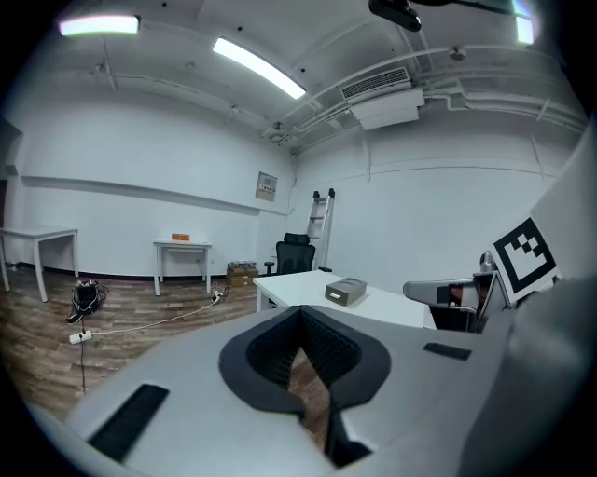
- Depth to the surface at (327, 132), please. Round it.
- Approximately 259 cm.
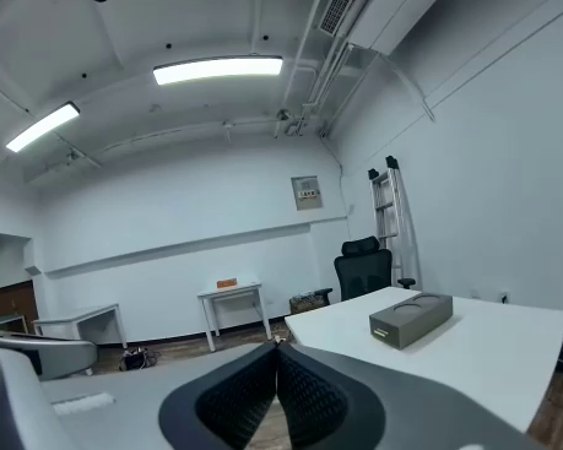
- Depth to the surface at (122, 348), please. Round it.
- Approximately 203 cm.
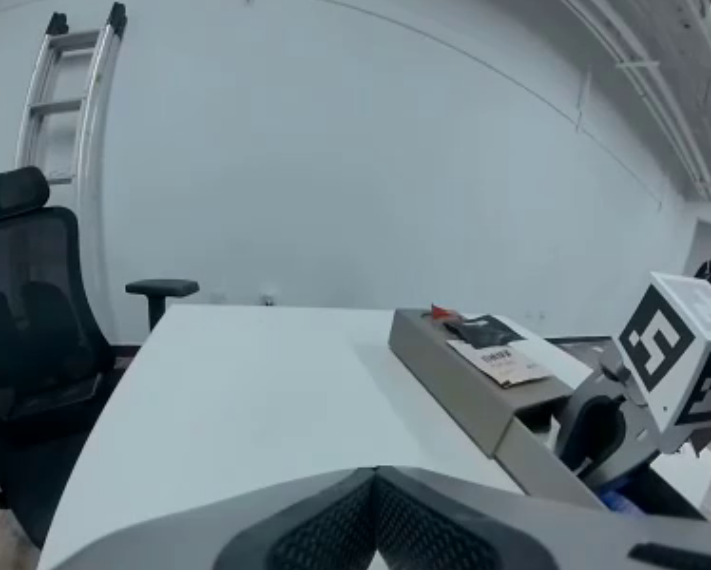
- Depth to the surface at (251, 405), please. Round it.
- Approximately 28 cm.
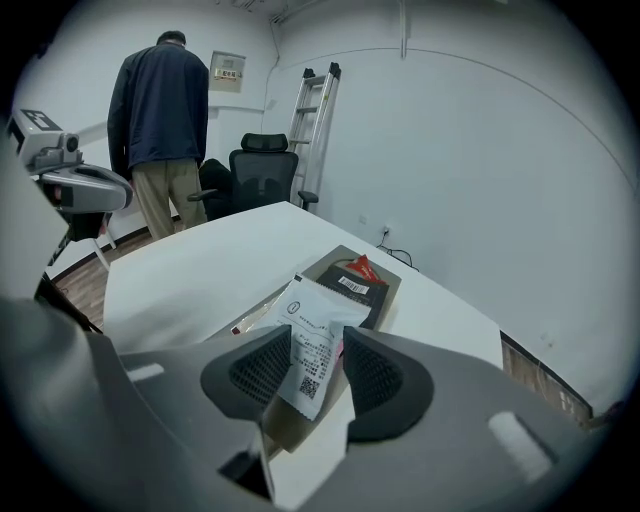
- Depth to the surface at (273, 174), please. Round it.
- Approximately 106 cm.
